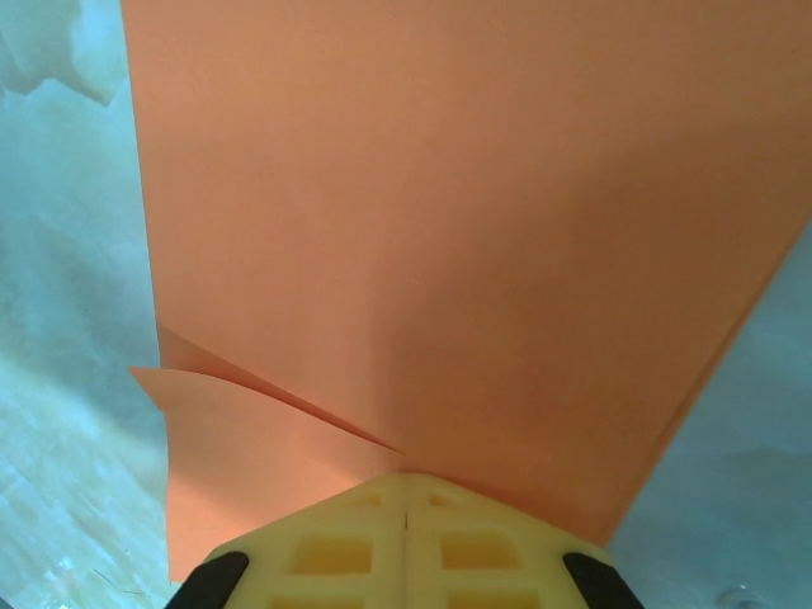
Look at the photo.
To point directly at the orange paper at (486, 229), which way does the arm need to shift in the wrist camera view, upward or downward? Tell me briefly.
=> Needs to go up.
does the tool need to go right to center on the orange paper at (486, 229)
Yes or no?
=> Yes.
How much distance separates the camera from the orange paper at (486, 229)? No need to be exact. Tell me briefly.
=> I'd estimate 3in.
